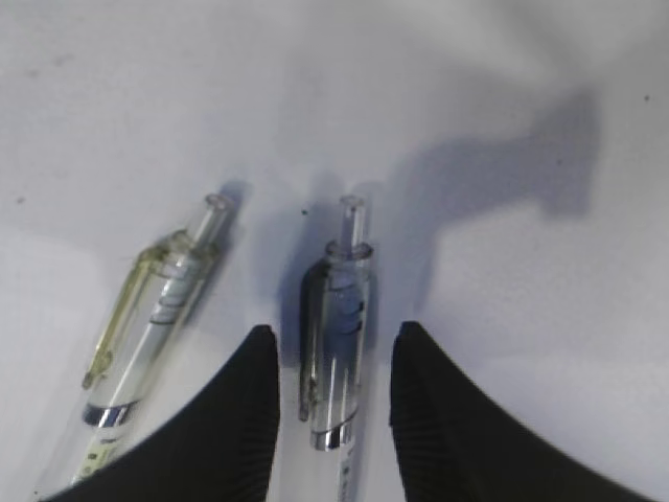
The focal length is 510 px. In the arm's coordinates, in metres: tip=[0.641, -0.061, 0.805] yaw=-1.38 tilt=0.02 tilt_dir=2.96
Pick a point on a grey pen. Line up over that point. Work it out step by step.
Grey pen: pixel (336, 284)
Going straight down, the gripper lands at: (331, 338)
Error right in the image ≈ 0.002 m
Error up in the image ≈ 0.014 m
Image right, in the arm's axes = (cos(yaw), sin(yaw)) = (cos(-1.38), sin(-1.38)) = (0.190, -0.982)
Image up, in the arm's axes = (-sin(yaw), cos(yaw)) = (0.982, 0.190)
Move = error right × image right + error up × image up = 0.002 × (0.190, -0.982) + 0.014 × (0.982, 0.190) = (0.014, 0.001) m
Goal = tip + move = (0.641, -0.061) + (0.014, 0.001) = (0.655, -0.060) m
Distance to move = √(0.014² + 0.001²) = 0.014 m
Lined up before the move (within 0.02 m)? 0.014 < 0.02, so yes
